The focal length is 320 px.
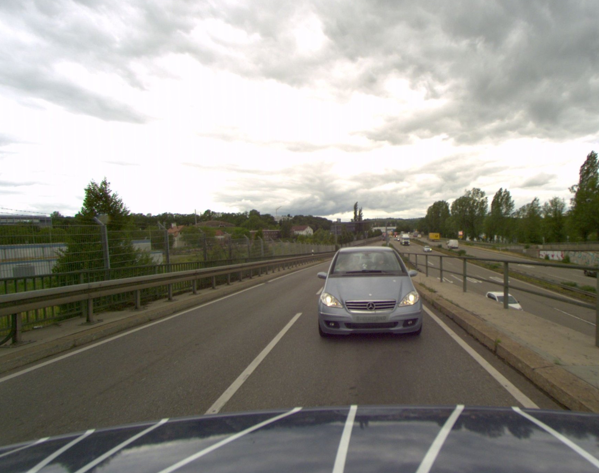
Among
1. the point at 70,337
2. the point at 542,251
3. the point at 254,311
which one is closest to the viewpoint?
the point at 70,337

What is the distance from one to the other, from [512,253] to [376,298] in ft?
243

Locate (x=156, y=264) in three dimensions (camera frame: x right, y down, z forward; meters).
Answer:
(-4.26, 0.88, 10.64)

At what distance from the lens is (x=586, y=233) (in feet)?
193

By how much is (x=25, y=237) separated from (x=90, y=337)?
229 centimetres

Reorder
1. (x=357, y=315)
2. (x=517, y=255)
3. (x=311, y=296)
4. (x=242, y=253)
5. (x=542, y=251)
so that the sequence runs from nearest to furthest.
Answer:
1. (x=357, y=315)
2. (x=311, y=296)
3. (x=242, y=253)
4. (x=542, y=251)
5. (x=517, y=255)

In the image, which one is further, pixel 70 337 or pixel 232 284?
pixel 232 284

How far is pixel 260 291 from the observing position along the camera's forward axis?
13182 millimetres

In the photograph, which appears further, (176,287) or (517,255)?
(517,255)

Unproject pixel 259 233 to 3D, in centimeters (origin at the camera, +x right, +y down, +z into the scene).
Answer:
(-313, -25, 2801)

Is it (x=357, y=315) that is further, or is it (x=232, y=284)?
(x=232, y=284)

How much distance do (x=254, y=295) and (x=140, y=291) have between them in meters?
4.31

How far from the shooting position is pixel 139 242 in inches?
391

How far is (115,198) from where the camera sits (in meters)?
12.5

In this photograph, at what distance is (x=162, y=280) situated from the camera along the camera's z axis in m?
9.13

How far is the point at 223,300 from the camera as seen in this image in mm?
11036

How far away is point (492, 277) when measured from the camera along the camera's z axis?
36.0m

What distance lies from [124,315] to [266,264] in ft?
33.2

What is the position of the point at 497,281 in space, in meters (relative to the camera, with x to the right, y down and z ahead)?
(22.95, 5.22, 32.97)

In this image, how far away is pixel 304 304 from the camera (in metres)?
9.47

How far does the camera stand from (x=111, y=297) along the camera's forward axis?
292 inches

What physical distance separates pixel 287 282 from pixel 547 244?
7273cm

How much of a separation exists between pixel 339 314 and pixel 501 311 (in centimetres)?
386
